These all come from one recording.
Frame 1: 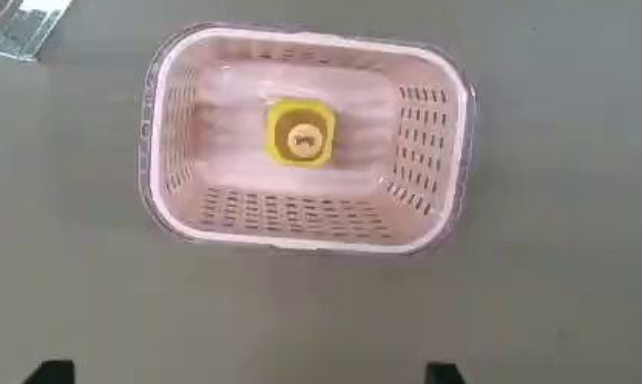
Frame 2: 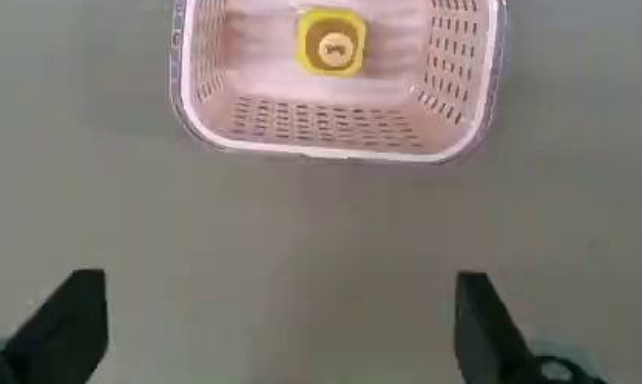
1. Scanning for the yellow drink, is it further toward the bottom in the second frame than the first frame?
no
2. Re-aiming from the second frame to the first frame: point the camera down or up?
up
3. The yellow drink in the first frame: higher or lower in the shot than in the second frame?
lower
